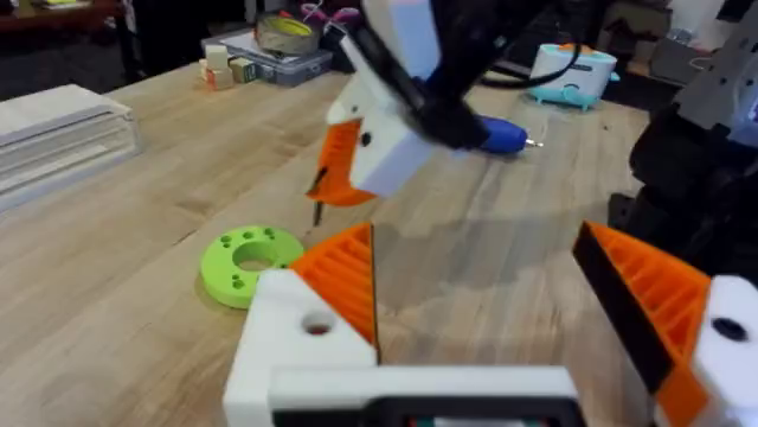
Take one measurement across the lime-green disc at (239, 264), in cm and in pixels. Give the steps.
Actual span ≈ 8.4 cm
Edges: (209, 294), (277, 229)
Apparent span = √((277 − 209)² + (294 − 229)²) = 94 px
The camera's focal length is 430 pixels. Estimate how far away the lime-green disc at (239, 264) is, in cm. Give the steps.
Distance = focal length × actual span ÷ apparent span = 430 × 8.4 ÷ 94 = 38.4 cm
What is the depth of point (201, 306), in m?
0.347
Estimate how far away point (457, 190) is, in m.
0.531
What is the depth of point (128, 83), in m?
2.477
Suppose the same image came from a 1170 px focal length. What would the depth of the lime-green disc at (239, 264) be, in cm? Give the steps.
Distance = focal length × actual span ÷ apparent span = 1170 × 8.4 ÷ 94 = 104.6 cm
